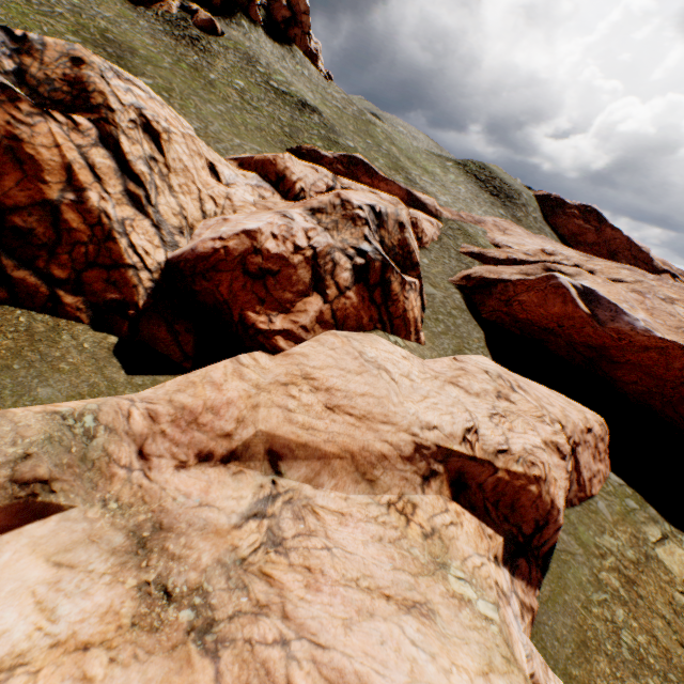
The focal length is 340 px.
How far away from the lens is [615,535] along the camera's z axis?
56.0 feet

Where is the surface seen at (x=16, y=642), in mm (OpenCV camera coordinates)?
(-5906, 5460, 6207)

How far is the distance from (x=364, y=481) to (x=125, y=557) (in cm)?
696

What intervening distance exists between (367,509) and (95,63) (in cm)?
2164

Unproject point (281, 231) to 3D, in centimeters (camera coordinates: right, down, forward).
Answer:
(-273, -500, 1546)

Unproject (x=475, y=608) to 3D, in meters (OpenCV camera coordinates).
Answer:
(3.29, 6.59, 8.45)

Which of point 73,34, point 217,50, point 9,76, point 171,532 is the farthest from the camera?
point 217,50

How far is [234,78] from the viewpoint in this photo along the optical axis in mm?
40594

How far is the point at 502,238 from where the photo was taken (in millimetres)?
41188

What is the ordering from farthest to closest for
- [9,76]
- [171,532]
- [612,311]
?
[612,311], [9,76], [171,532]

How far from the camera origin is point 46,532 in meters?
8.14

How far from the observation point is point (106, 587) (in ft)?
23.8

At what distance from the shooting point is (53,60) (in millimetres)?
14406

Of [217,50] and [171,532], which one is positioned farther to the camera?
[217,50]

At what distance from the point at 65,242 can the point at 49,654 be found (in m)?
12.4

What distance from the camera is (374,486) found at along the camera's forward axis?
11.8m

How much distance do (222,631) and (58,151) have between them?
54.1 ft

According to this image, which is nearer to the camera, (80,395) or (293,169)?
(80,395)

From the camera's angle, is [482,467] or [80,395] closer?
[80,395]

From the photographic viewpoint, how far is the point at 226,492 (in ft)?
32.7

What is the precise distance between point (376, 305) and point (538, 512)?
1145 cm

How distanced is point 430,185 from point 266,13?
132ft

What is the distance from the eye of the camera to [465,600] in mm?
8586
